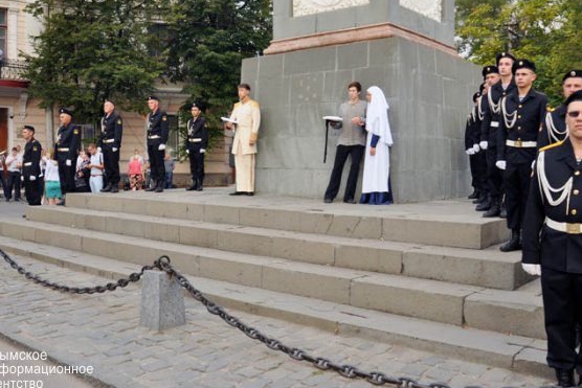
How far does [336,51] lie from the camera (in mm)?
9669

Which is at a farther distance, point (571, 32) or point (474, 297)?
point (571, 32)

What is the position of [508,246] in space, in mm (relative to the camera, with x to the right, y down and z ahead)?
(2217, 533, 6200)

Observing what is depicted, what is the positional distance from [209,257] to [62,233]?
397cm

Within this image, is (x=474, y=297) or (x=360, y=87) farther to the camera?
(x=360, y=87)

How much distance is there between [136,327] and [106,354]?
2.40ft

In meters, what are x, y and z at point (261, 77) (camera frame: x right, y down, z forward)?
(-0.53, -2.08, 10.73)

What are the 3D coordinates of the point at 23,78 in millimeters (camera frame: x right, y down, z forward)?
(-12164, -5236, 27151)

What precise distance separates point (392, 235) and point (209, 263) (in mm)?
2266

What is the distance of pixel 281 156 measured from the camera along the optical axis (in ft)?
34.2

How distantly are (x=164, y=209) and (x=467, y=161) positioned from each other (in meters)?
5.36

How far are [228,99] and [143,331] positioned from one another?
2137cm

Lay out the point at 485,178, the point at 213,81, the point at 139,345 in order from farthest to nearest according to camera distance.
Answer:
the point at 213,81 > the point at 485,178 > the point at 139,345

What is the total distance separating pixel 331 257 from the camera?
271 inches

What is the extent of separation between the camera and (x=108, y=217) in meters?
10.0

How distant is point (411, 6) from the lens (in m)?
9.84

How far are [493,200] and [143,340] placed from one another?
4408 millimetres

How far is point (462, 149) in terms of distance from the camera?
10482mm

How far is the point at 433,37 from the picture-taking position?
1034cm

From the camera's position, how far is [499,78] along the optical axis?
7.70 metres

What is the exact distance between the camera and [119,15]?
1063 inches

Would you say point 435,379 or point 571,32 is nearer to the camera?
point 435,379

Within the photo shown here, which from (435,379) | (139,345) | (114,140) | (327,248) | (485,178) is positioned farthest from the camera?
(114,140)
